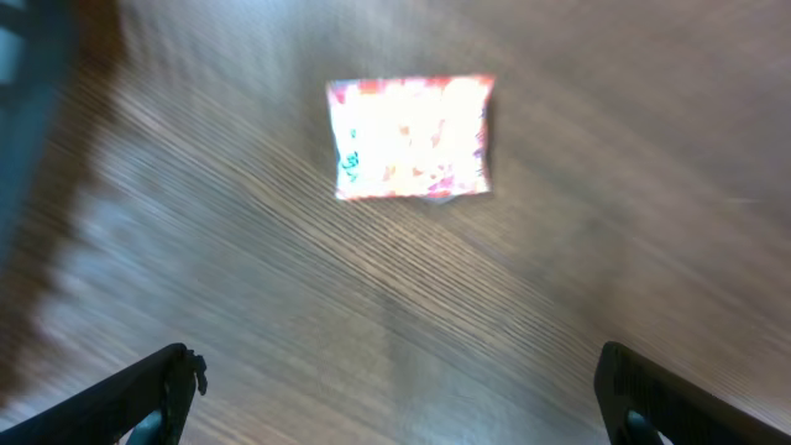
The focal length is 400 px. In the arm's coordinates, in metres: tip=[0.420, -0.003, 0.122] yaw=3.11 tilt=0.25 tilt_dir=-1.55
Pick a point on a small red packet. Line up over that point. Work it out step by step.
Small red packet: pixel (408, 121)
Going straight down, the gripper lands at: (397, 236)
Error right in the picture ~ 0.005 m
Error up in the picture ~ 0.062 m
Picture right, in the arm's axes = (cos(yaw), sin(yaw)) = (cos(3.11), sin(3.11)) = (-1.000, 0.032)
Picture up, in the arm's axes = (-sin(yaw), cos(yaw)) = (-0.032, -1.000)
Move = error right * picture right + error up * picture up = 0.005 * (-1.000, 0.032) + 0.062 * (-0.032, -1.000) = (-0.007, -0.062) m
New position = tip + move = (0.420, -0.003) + (-0.007, -0.062) = (0.413, -0.065) m
Distance to move = sqrt((-0.007)**2 + (-0.062)**2) = 0.062 m
Already lined up (within 0.02 m)? 0.062 >= 0.02, so no
